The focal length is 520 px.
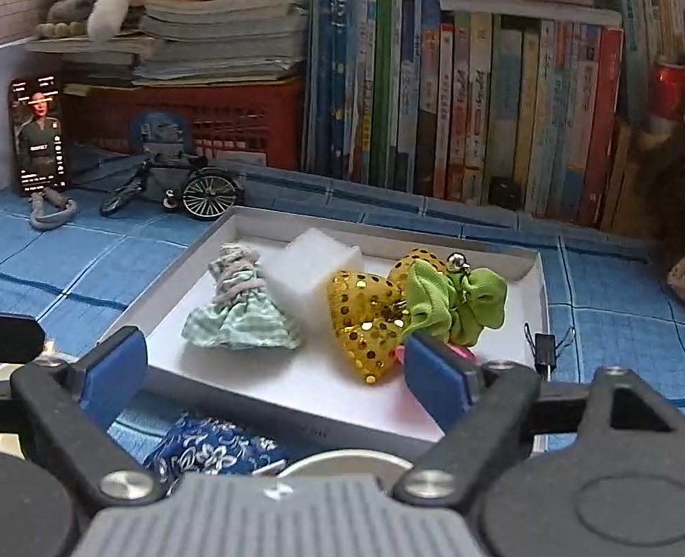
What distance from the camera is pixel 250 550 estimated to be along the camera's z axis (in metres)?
0.05

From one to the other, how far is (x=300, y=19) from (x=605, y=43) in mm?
336

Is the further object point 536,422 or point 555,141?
point 555,141

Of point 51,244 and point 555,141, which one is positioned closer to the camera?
point 51,244

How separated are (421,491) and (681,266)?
49.5cm

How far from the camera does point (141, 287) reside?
0.44m

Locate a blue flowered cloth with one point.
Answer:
[217, 445]

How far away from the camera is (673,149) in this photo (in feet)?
1.41

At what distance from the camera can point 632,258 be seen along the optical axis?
1.640 feet

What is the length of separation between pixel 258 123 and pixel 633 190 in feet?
1.44

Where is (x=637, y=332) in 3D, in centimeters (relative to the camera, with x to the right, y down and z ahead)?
(25.7, 5.4, 40.0)

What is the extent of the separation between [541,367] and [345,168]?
0.36 m

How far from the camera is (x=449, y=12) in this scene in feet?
1.66

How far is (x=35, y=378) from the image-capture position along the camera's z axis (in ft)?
0.26

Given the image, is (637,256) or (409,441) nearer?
(409,441)

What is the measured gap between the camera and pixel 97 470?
0.06 m

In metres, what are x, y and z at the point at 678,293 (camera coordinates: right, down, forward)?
(0.332, 0.025, 0.435)

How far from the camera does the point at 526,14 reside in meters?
0.48
